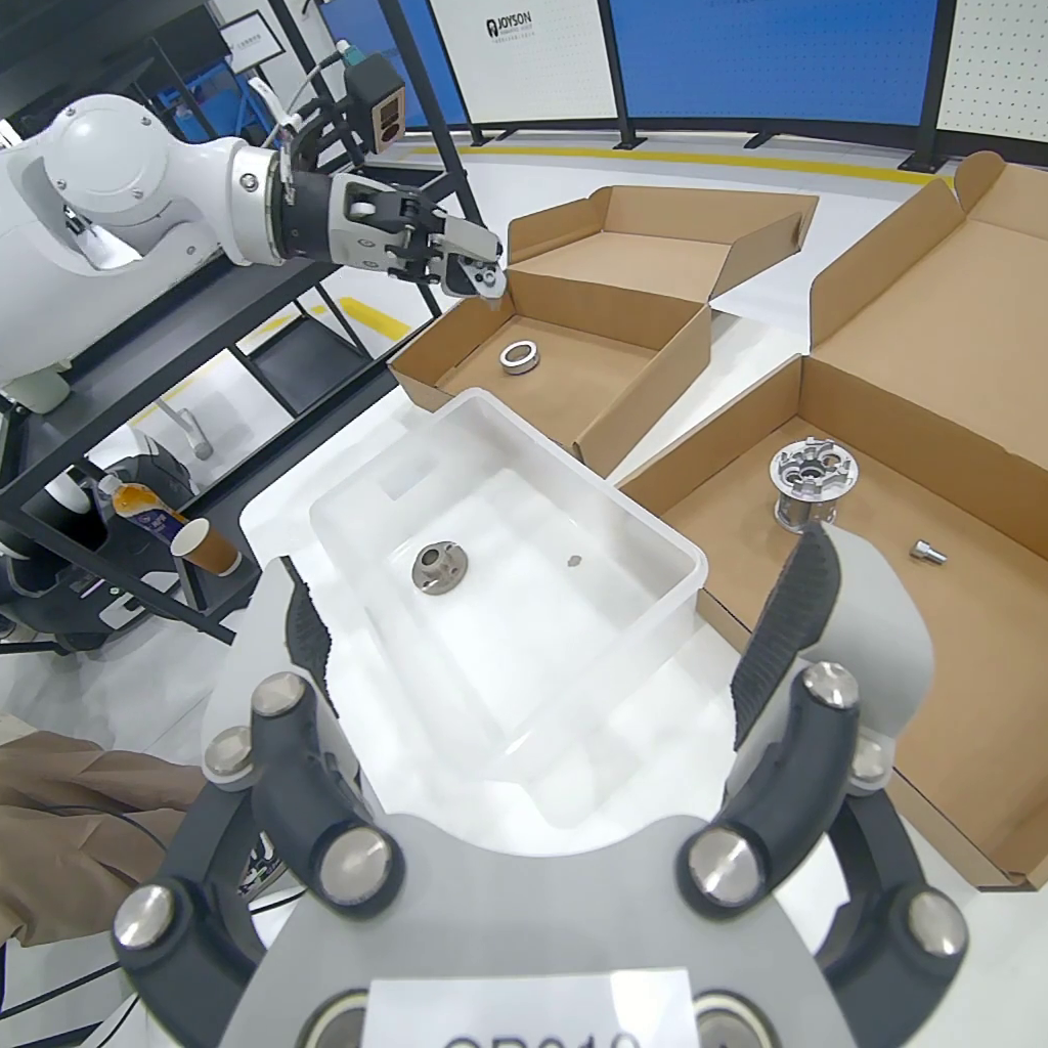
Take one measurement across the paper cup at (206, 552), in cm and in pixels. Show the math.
True span ≈ 11.3 cm
Opposite edges: (182, 529), (228, 574)
Span in pixels = √((228 − 182)² + (574 − 529)²) = 64 px
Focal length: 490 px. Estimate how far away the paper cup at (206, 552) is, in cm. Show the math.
Distance = focal length × true span ÷ span in pixels = 490 × 11.3 ÷ 64 = 86.5 cm
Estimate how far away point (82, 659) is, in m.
1.47
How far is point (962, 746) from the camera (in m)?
0.28
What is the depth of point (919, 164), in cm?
154.8
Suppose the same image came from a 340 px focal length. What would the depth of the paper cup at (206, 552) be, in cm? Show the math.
Distance = focal length × true span ÷ span in pixels = 340 × 11.3 ÷ 64 = 60.0 cm
